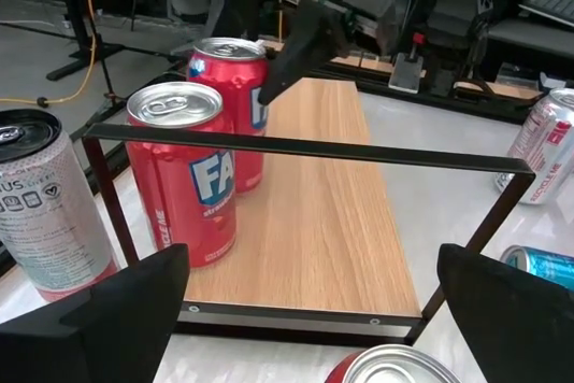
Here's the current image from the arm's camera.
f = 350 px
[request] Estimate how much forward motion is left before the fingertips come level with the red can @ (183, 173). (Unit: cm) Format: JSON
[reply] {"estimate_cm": 9.0}
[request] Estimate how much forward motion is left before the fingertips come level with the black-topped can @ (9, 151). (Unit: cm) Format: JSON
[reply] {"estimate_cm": 7.7}
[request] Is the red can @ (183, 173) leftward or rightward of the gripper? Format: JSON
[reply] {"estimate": "left"}
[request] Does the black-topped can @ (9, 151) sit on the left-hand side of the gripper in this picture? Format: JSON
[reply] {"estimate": true}
